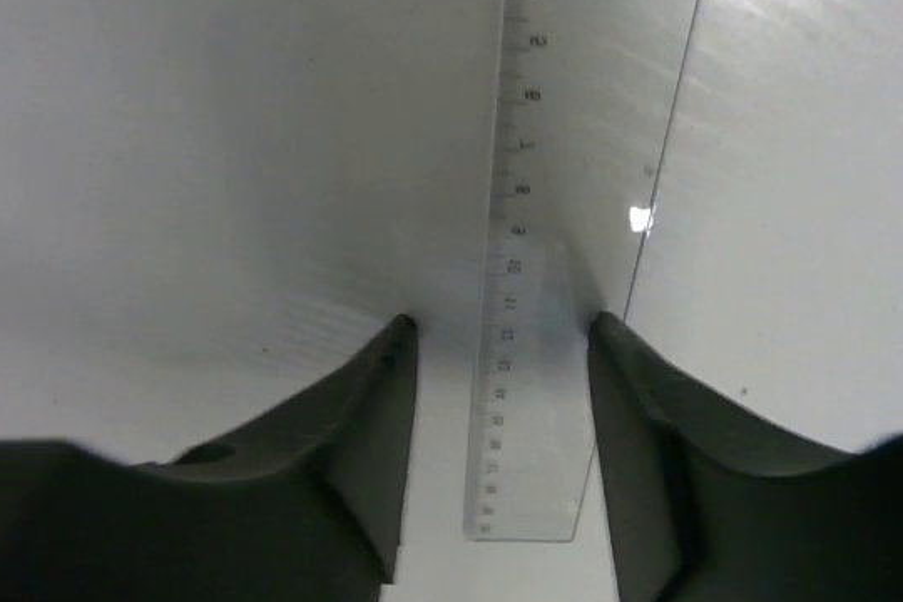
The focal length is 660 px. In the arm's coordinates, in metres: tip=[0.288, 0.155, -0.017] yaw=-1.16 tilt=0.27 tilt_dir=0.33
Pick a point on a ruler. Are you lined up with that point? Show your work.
Ruler: at (530, 423)
Going straight down, the gripper lands at: (502, 325)
Gap right in the picture ~ 0.006 m
Gap up in the picture ~ -0.035 m
Picture right, in the arm's axes = (cos(yaw), sin(yaw)) = (cos(-1.16), sin(-1.16)) = (0.399, -0.917)
Picture up, in the arm's axes = (-sin(yaw), cos(yaw)) = (0.917, 0.399)
Move = gap right * picture right + gap up * picture up = 0.006 * (0.399, -0.917) + (-0.035) * (0.917, 0.399) = (-0.030, -0.019) m
Target = tip + move = (0.288, 0.155) + (-0.030, -0.019) = (0.258, 0.136) m
Length of the move = sqrt((-0.030)**2 + (-0.019)**2) = 0.036 m
Lined up (within 0.02 m)? 0.036 >= 0.02, so no
